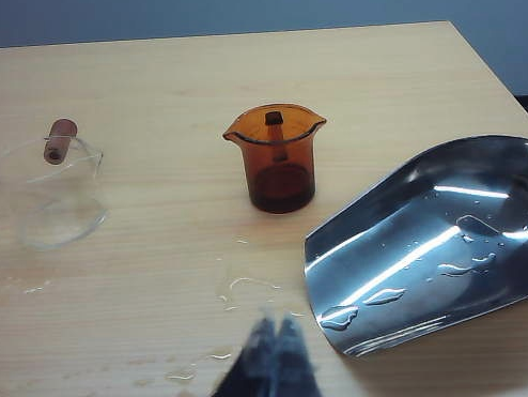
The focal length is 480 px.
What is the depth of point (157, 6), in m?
1.687
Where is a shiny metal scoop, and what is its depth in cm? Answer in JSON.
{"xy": [456, 242], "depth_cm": 30.1}
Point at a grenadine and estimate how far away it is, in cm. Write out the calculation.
Pixel: (282, 194)
Opposite edges: (261, 209), (278, 104)
Size in pixels = √((278 - 261)² + (209 - 104)²) = 106 px
True size ≈ 7.9 cm
Depth = focal length · true size / size in pixels = 480 · 7.9 / 106 = 35.8 cm
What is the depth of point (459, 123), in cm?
44.6
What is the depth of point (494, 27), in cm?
181.8
